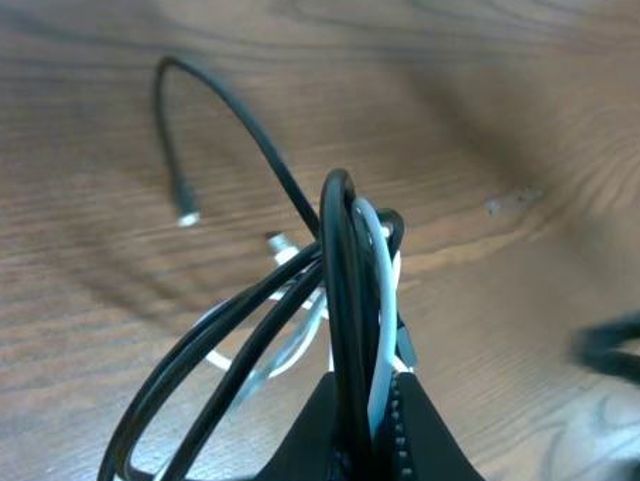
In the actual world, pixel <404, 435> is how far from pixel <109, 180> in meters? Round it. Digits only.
0.28
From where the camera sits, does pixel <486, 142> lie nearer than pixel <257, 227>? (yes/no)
No.
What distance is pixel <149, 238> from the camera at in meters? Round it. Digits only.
0.30
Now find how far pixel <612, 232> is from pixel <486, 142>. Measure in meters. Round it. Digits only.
0.21
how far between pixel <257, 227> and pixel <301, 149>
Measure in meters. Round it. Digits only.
0.07
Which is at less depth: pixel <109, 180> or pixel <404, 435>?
pixel <404, 435>
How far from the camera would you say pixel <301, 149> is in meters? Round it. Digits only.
0.36
